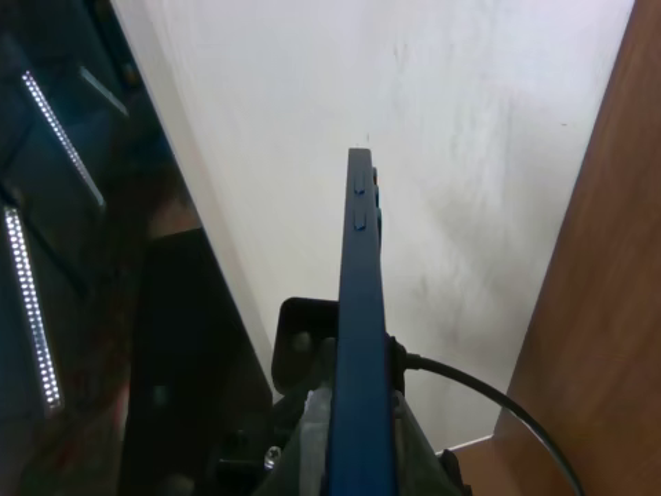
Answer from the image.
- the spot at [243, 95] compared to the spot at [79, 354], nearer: spot at [243, 95]
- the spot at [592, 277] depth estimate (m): 0.475
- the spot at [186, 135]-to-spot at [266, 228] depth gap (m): 0.076
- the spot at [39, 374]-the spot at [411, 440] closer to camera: spot at [411, 440]
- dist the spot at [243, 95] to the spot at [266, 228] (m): 0.136
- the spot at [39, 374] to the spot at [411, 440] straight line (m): 1.664
